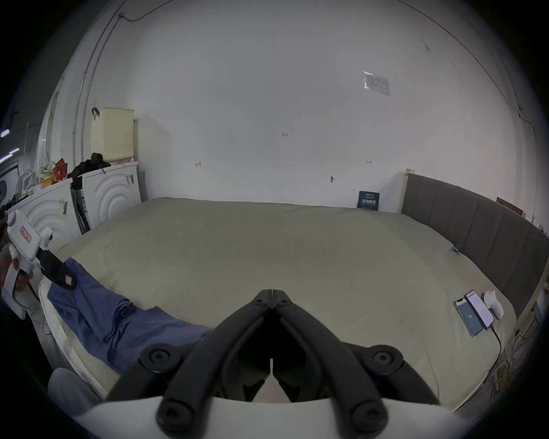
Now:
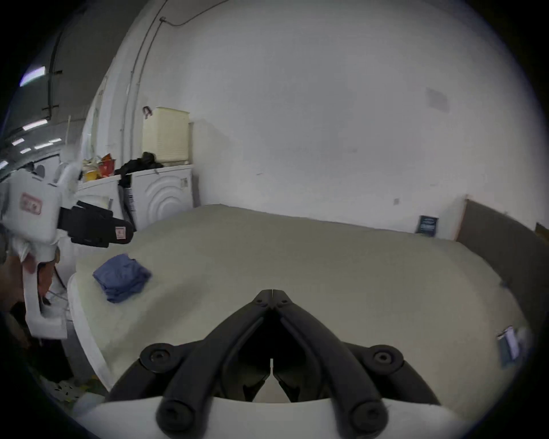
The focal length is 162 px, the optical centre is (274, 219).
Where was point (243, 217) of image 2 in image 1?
[185, 206]
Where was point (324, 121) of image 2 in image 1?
[260, 107]
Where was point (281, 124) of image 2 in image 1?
[218, 113]
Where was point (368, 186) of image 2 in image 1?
[304, 166]
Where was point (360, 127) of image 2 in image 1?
[294, 110]
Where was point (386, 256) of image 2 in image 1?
[320, 228]
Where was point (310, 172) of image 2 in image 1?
[246, 157]
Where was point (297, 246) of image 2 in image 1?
[230, 226]
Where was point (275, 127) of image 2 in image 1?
[212, 116]
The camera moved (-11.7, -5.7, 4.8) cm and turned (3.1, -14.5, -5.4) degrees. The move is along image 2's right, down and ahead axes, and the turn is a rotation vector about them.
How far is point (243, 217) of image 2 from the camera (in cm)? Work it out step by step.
In image 1: (185, 206)
Lens distortion: too large to triangulate
Depth by eye ≈ 104.9 cm
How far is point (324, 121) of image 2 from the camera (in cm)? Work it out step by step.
In image 1: (260, 107)
Lens distortion: too large to triangulate
Depth by eye ≈ 89.8 cm
